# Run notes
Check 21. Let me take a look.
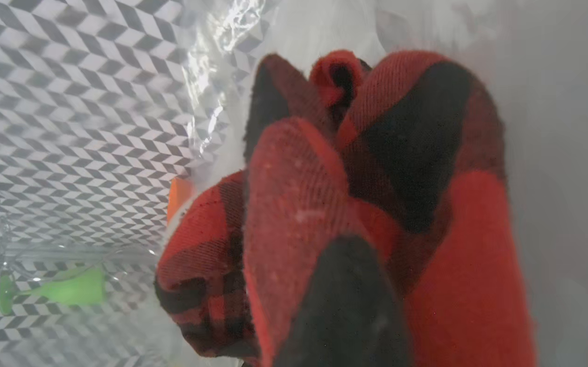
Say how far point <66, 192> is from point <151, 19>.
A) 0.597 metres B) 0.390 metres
B) 0.390 metres
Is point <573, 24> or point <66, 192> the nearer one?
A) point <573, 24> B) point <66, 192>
A) point <573, 24>
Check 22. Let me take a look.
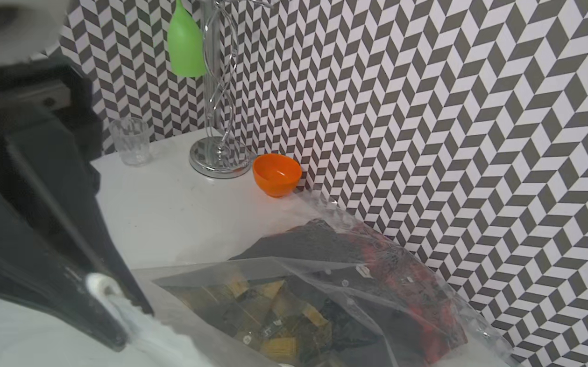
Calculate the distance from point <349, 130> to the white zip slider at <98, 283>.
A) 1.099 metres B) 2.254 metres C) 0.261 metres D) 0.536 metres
D) 0.536 metres
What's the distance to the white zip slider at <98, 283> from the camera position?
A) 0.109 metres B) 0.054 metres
A) 0.109 metres
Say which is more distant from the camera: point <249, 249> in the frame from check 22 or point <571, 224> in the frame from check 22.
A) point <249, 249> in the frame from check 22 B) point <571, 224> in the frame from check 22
A) point <249, 249> in the frame from check 22
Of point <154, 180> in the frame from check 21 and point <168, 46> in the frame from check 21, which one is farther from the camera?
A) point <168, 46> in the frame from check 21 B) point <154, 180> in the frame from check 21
B) point <154, 180> in the frame from check 21
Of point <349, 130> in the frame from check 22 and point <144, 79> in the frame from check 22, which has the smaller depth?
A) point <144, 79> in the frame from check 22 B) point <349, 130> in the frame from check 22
B) point <349, 130> in the frame from check 22
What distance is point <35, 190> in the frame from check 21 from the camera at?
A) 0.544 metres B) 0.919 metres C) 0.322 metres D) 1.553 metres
A) 0.544 metres
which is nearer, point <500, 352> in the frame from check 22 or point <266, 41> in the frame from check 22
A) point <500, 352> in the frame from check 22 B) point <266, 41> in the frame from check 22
A) point <500, 352> in the frame from check 22
